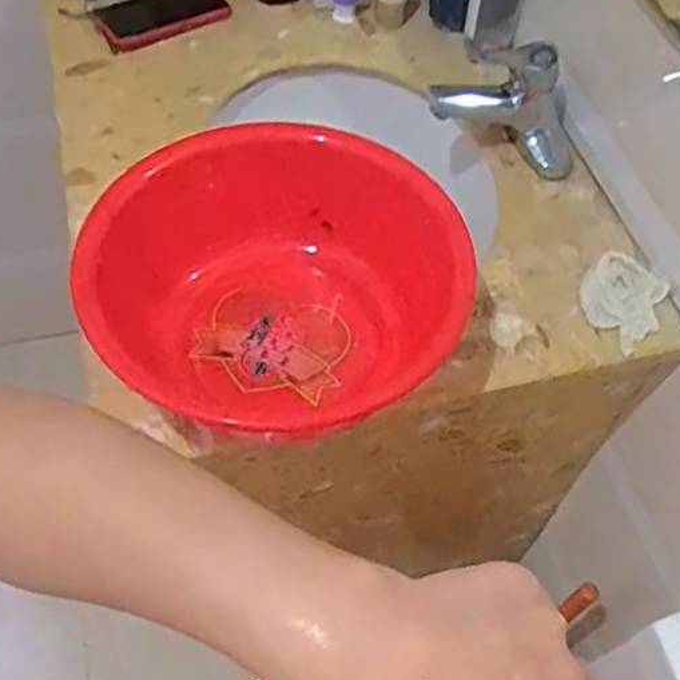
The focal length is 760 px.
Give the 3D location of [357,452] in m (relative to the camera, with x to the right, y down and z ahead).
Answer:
(0.018, 0.116, 0.785)

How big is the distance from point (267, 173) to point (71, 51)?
0.556 metres

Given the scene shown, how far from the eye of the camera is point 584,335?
74.7 centimetres

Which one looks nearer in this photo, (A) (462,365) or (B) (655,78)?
(A) (462,365)

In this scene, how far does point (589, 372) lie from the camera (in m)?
0.740

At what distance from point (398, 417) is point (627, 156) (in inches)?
17.83

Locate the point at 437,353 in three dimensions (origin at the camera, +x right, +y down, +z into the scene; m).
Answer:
(0.076, 0.011, 0.588)

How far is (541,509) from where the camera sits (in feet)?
3.717

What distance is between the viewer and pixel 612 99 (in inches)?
35.61

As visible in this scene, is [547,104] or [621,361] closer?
[621,361]

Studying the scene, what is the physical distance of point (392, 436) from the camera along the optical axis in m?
0.777

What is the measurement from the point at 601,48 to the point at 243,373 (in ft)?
1.860

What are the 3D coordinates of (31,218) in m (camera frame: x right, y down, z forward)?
(-0.569, -0.223, 1.464)

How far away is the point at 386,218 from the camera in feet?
2.498

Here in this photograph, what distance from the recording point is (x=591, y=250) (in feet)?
2.666

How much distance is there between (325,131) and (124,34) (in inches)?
20.24

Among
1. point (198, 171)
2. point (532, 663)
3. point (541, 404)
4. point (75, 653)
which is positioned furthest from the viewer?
point (75, 653)

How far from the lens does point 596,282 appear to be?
78.3 centimetres

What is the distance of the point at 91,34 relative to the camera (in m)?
1.105

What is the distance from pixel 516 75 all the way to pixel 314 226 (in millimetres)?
303

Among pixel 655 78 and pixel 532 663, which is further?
pixel 655 78

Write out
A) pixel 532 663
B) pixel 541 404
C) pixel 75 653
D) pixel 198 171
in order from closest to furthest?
1. pixel 532 663
2. pixel 198 171
3. pixel 541 404
4. pixel 75 653

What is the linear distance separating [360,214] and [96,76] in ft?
1.494
